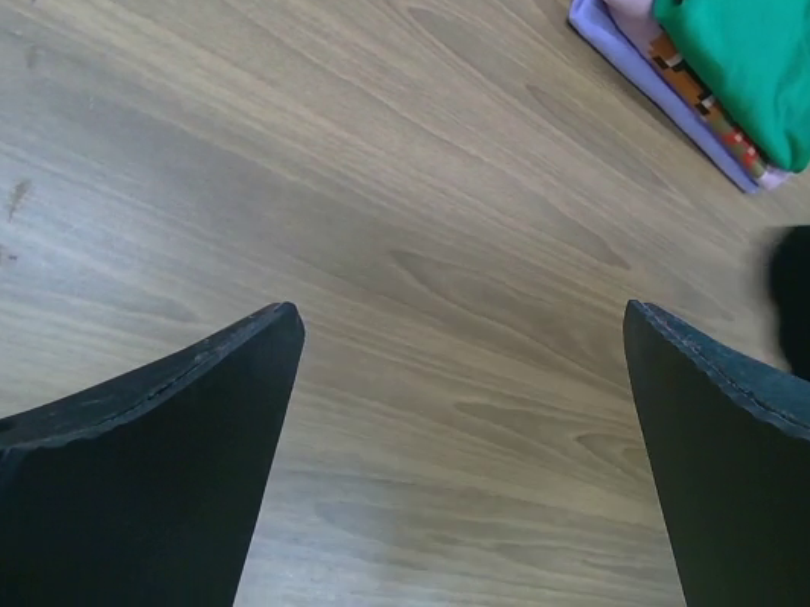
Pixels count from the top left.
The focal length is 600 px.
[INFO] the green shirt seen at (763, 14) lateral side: right
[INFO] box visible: nope
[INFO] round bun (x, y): round bun not visible
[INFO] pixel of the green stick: not in the image
